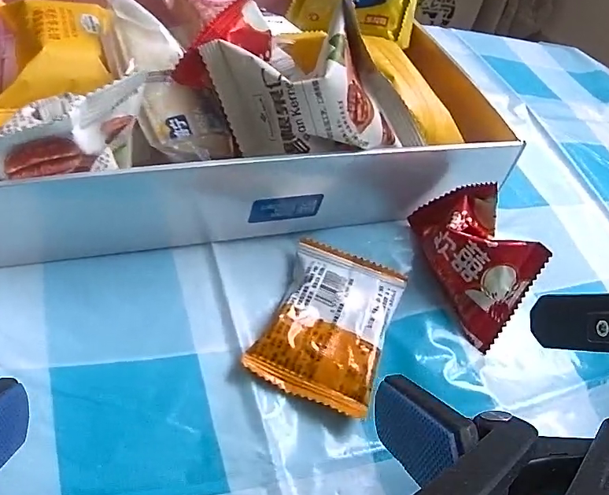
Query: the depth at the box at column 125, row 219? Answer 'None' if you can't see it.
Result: 0.220 m
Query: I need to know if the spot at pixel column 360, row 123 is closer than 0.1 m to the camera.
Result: Nope
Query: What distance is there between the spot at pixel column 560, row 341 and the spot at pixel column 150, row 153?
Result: 0.170 m
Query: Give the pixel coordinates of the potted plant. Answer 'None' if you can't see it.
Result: None
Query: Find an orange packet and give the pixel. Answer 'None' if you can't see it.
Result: column 325, row 329
